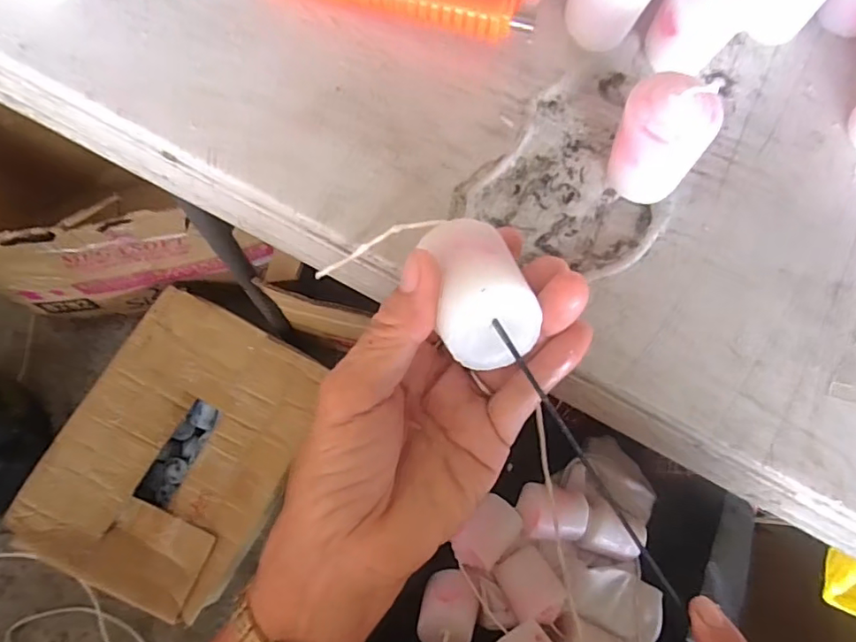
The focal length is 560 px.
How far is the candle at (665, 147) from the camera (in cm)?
24.4
